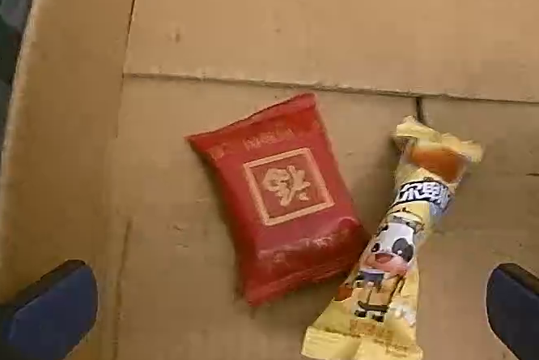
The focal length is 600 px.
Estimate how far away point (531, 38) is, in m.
0.290
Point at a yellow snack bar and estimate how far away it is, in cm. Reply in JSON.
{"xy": [368, 324], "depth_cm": 19.3}
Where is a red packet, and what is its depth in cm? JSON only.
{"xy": [296, 229], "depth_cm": 22.6}
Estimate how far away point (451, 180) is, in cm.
23.1
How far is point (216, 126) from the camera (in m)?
0.248
